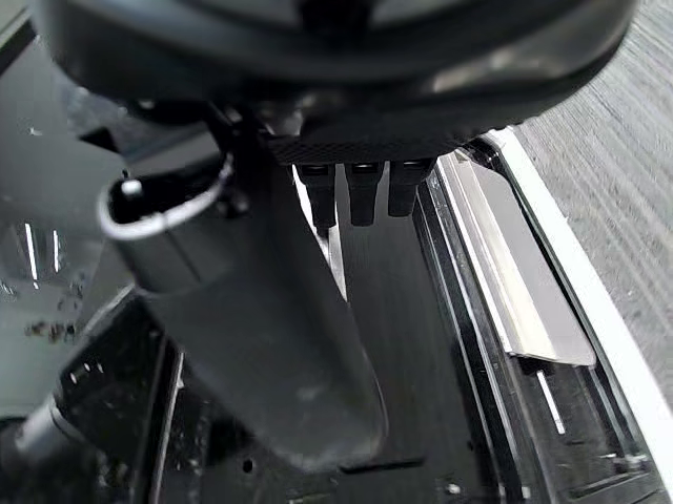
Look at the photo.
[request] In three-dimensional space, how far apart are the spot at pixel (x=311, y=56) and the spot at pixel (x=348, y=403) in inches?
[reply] Just about 2.8 inches.
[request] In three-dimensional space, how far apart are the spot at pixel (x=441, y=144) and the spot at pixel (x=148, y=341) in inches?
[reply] Just about 4.3 inches.
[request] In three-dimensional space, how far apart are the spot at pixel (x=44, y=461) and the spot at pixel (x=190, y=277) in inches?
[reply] Just about 3.4 inches.
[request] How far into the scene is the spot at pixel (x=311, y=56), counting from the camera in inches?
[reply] Approximately 1.7 inches.
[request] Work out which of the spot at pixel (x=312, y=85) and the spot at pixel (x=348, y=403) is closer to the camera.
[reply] The spot at pixel (x=312, y=85) is the nearer one.
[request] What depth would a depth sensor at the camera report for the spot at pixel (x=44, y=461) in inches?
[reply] It's roughly 3.3 inches from the lens.
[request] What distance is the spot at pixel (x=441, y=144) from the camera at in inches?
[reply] Roughly 2.8 inches from the viewpoint.
